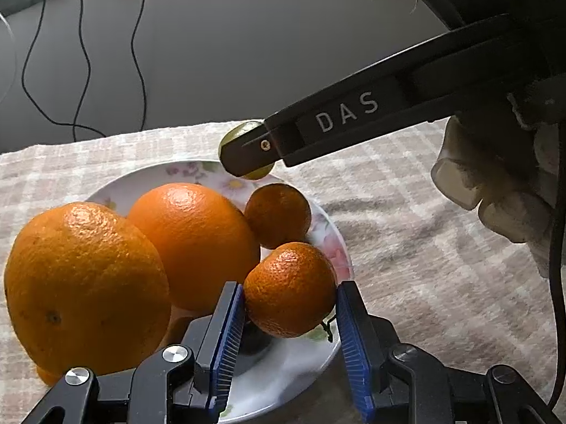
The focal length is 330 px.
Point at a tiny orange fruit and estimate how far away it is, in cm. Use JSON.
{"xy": [289, 290], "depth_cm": 11.0}
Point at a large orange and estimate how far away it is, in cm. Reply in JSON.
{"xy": [204, 239], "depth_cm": 14.7}
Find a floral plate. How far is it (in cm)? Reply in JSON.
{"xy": [268, 379], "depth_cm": 13.9}
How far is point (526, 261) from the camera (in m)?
0.249
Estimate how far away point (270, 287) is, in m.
0.111
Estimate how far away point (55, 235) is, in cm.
9.3
